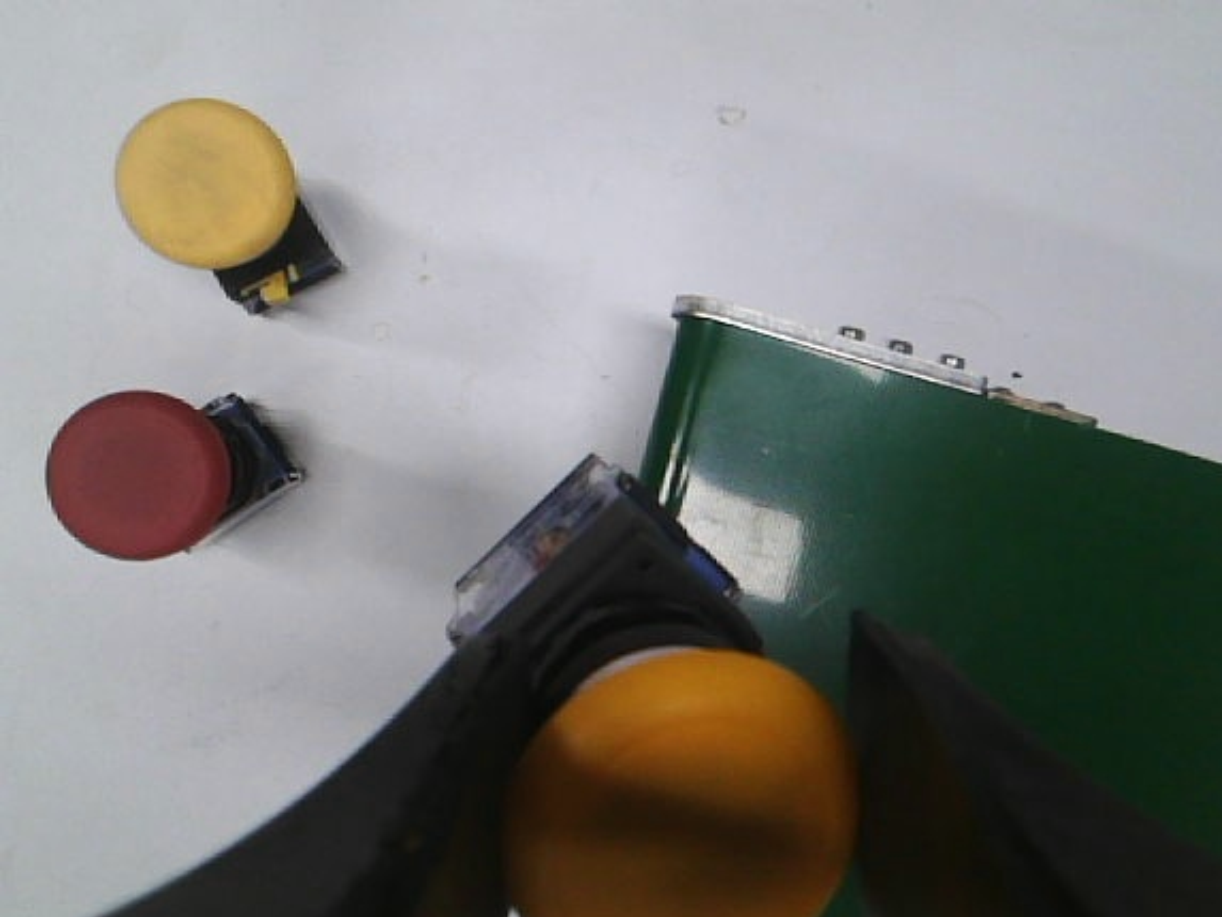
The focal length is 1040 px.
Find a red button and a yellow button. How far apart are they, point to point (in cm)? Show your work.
Red button: at (139, 468), depth ≈ 23.6 cm
Yellow button: at (205, 171), depth ≈ 23.8 cm
Gap across the image ≈ 6.8 cm
Depth gap = 23.8 − 23.6 = 0.2 cm
Straight-line distance = √(gap across the image² + depth gap²) = √(6.8² + 0.2²) = 6.8 cm
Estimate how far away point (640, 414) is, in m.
0.328
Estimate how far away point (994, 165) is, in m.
0.345
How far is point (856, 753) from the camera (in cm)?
11.8
